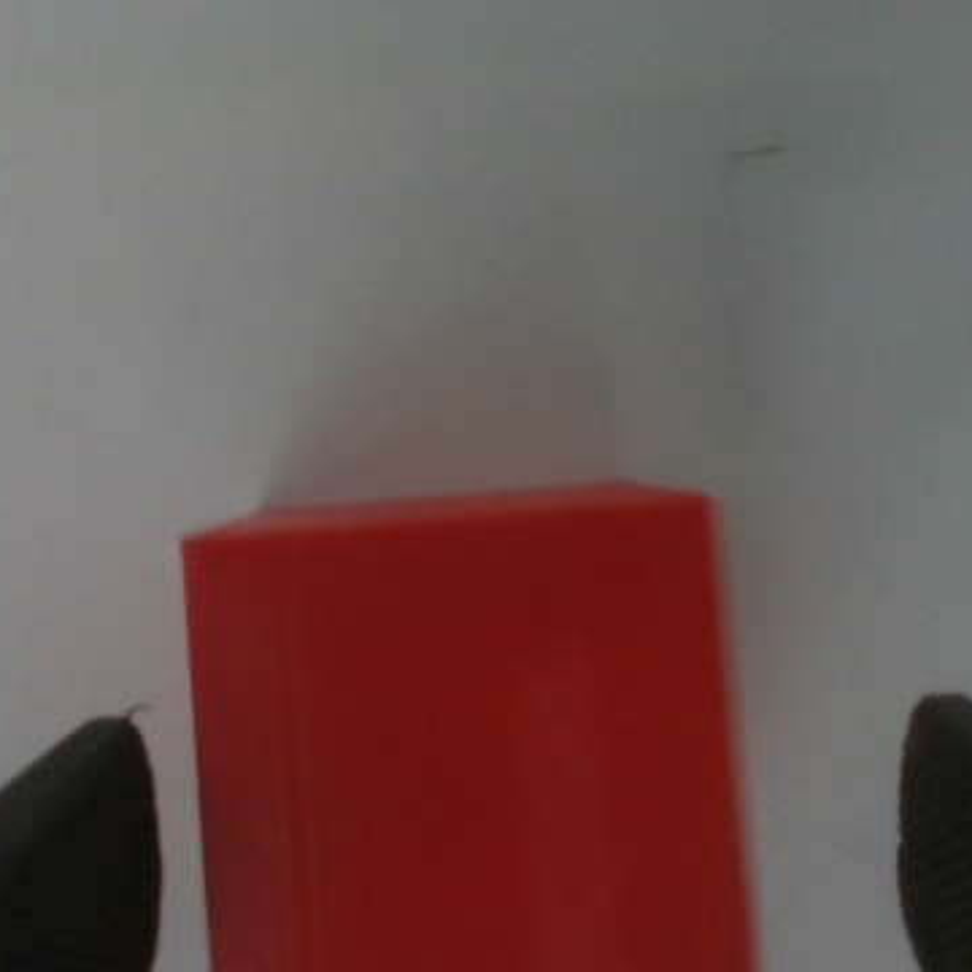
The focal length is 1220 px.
(1) Please find the distance between the red cube at (463, 727) and the gripper's fingertips. Give it in cm. Return JSON.
Solution: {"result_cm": 1.6}
